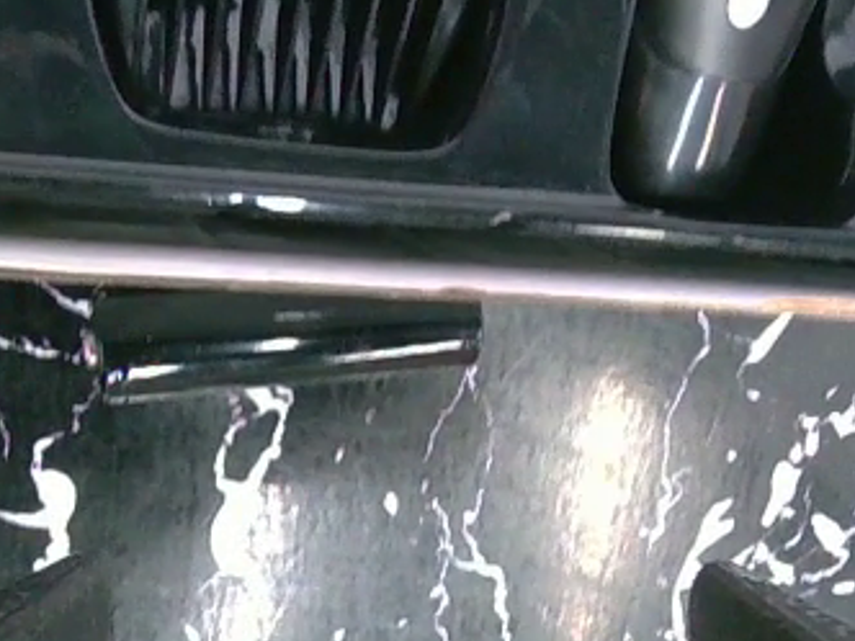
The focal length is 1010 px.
Which sideways nudge to the thin dark rod at (279, 361) is the risky one with the slim black clipper at (727, 6) nearby, right or left from the camera's view?
right
If the photo were cut along a vertical line running between the thin dark rod at (279, 361) and the slim black clipper at (727, 6), which piece would hold the slim black clipper at (727, 6), the left or right one?
right
